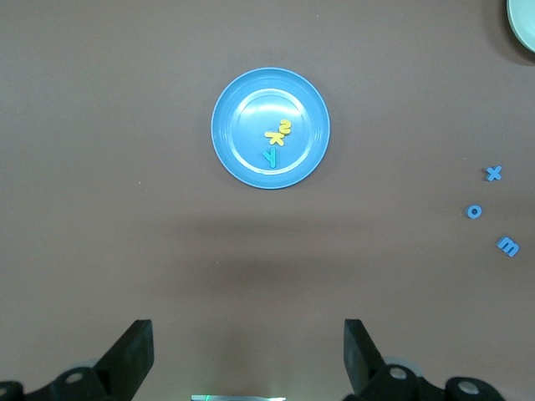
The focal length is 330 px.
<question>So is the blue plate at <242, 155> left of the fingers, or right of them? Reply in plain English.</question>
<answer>Left for the blue plate at <242, 155>.</answer>
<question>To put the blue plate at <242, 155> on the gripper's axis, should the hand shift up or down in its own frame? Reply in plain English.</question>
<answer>Move the gripper up.</answer>
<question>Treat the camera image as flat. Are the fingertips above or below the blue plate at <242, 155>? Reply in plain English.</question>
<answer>The fingertips appear below the blue plate at <242, 155> in the camera image.</answer>
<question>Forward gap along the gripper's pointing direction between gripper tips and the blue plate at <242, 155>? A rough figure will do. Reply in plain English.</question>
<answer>I'd say 41cm.</answer>
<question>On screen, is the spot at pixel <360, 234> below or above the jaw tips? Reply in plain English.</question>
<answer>The spot at pixel <360, 234> appears above the jaw tips in the image.</answer>
